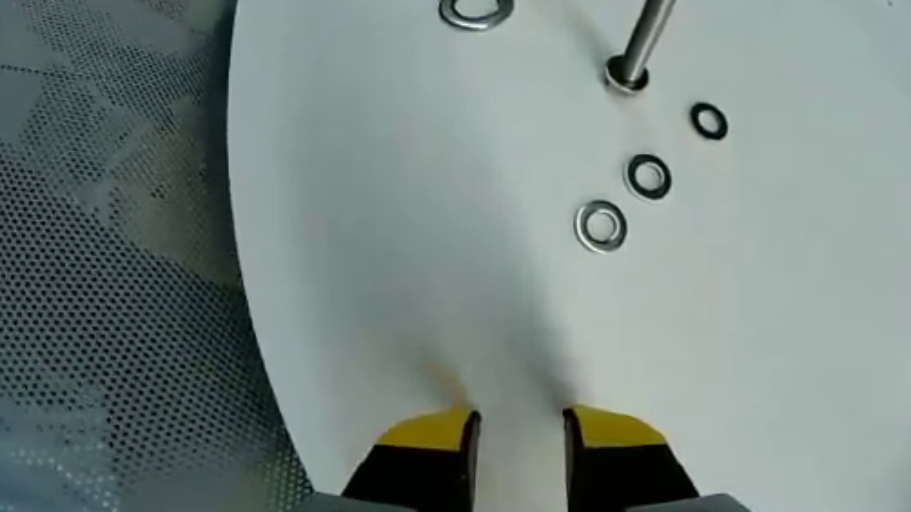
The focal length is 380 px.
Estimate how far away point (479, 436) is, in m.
0.119
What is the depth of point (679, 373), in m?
0.123
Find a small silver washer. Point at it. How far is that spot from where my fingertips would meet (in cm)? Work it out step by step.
Where the fingertips would meet: pixel (538, 397), depth ≈ 12.8 cm
Small silver washer: pixel (597, 206), depth ≈ 13.7 cm
Ahead = object depth − fingertip depth = 13.7 − 12.8 = 0.9 cm
Right of the fingertips ≈ 2.2 cm
Down from the fingertips ≈ -6.8 cm
Total distance = √(ahead² + right² + down²) = √(0.9² + 2.2² + (-6.8)²) = 7.2 cm
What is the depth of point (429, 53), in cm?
15.3
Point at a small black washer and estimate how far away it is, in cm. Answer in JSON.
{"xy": [699, 109], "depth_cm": 14.6}
